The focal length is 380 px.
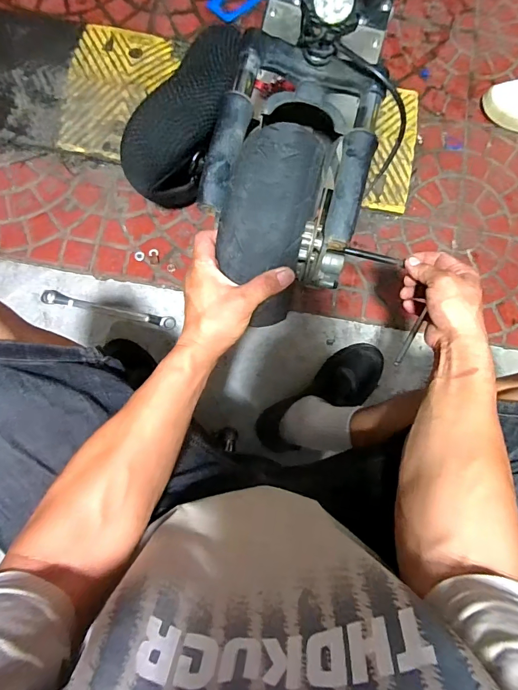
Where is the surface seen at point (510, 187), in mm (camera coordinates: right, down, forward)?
(564, -353, 860)

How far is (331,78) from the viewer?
19.86 inches

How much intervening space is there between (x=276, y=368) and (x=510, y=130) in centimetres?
75.3

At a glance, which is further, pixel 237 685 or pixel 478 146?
pixel 478 146

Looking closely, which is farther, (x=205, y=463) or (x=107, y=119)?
(x=107, y=119)

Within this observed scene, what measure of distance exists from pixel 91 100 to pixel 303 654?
0.967 metres

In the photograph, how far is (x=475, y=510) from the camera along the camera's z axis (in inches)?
13.43

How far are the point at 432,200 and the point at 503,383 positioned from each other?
1.775 feet

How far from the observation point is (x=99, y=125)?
79.1cm

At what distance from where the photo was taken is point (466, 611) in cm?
27.5

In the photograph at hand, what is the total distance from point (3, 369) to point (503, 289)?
916mm

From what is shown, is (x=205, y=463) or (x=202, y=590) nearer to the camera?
(x=202, y=590)

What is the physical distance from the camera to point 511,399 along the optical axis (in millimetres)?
413

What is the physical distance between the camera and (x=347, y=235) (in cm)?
46.7

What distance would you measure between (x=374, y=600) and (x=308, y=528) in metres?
0.087

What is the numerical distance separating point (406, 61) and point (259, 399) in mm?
849

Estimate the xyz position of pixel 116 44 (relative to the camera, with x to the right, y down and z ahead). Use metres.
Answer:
(-0.301, -0.638, 0.815)

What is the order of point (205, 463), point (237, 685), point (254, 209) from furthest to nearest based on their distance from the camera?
point (205, 463)
point (254, 209)
point (237, 685)

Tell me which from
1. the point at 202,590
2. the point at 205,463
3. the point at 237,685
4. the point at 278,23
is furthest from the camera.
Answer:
the point at 278,23

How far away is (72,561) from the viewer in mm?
312

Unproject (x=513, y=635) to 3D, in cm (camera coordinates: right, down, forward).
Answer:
(16.9, 19.3, 25.5)

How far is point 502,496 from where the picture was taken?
34.9cm

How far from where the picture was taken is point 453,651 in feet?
0.797
